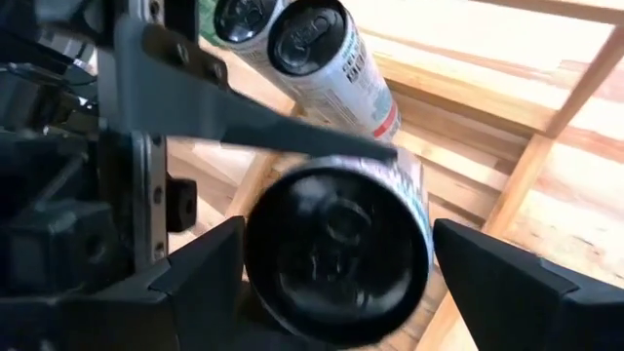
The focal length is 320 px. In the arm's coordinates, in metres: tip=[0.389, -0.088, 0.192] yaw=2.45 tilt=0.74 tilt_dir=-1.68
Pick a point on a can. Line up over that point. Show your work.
Can: pixel (322, 59)
Going straight down, the gripper lands at: (348, 228)
Gap right in the picture ≈ -0.029 m
Gap up in the picture ≈ 0.097 m
Picture right, in the arm's axes = (cos(yaw), sin(yaw)) = (cos(2.45), sin(2.45)) = (-0.770, 0.638)
Picture up, in the arm's axes = (-sin(yaw), cos(yaw)) = (-0.638, -0.770)
Move = gap right × picture right + gap up × picture up = -0.029 × (-0.770, 0.638) + 0.097 × (-0.638, -0.770) = (-0.040, -0.093) m
New position = tip + move = (0.389, -0.088) + (-0.040, -0.093) = (0.349, -0.181) m
Distance to move = √((-0.040)² + (-0.093)²) = 0.101 m
Already lined up (within 0.02 m)? 0.101 ≥ 0.02, so no
